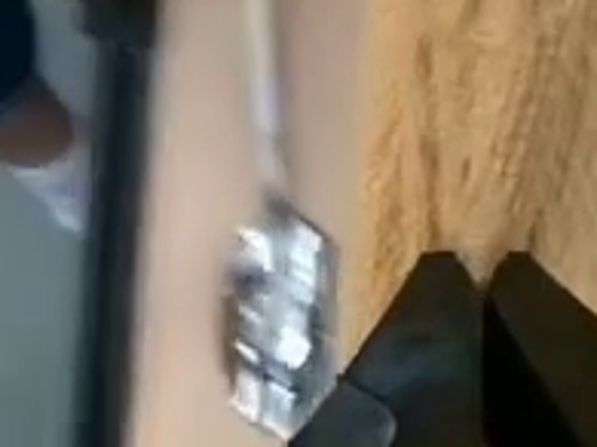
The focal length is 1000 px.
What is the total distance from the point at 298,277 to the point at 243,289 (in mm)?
17

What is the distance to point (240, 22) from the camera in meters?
0.25

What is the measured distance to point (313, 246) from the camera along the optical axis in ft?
0.84

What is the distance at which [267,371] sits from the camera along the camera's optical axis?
0.26 meters

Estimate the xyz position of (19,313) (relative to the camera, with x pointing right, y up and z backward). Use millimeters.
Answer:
(-303, -97, -1125)

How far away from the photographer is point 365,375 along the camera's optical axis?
3.00 inches

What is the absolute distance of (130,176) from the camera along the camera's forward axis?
0.28m

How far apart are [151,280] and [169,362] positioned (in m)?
0.03

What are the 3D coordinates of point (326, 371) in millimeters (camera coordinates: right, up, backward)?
(8, -38, -259)

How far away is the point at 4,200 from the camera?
1088 millimetres

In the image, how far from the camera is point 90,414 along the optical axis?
305mm

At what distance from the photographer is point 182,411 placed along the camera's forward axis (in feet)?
0.96

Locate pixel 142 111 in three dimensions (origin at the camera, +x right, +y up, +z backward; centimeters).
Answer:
(-4.2, 3.1, -27.0)

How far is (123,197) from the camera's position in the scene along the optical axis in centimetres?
28.0
